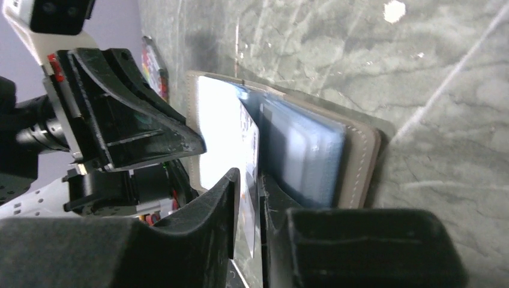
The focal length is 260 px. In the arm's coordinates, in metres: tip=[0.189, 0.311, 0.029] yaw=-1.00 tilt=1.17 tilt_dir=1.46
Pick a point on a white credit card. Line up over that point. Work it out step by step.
White credit card: at (248, 141)
Spot straight below the gripper: (249, 175)
Gap right in the image ≈ -0.001 m
Gap up in the image ≈ 0.019 m
Image right, in the arm's axes = (cos(yaw), sin(yaw)) = (cos(-1.00), sin(-1.00)) = (0.540, -0.841)
Image up, in the arm's axes = (-sin(yaw), cos(yaw)) = (0.841, 0.540)
Move = gap right × image right + gap up × image up = -0.001 × (0.540, -0.841) + 0.019 × (0.841, 0.540) = (0.015, 0.011) m
Goal = tip + move = (0.189, 0.311) + (0.015, 0.011) = (0.204, 0.322) m
Length of the move = √(0.015² + 0.011²) = 0.019 m
Lined up before moving (within 0.02 m)? 0.019 < 0.02, so yes
